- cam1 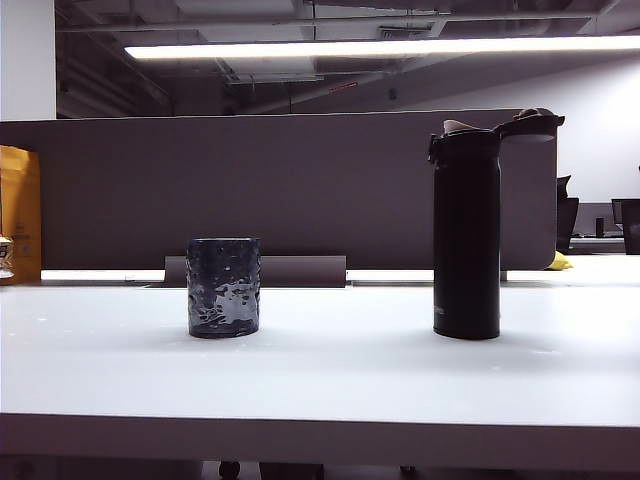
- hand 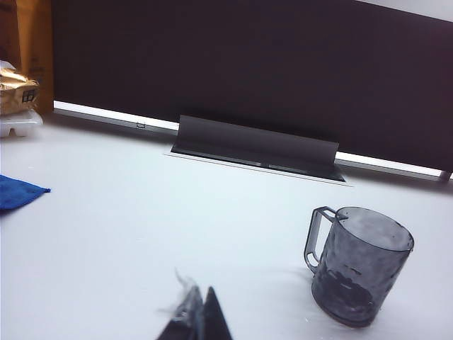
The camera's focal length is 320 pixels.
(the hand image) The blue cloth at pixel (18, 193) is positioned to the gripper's left.
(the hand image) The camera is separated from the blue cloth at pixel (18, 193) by 0.42 m.
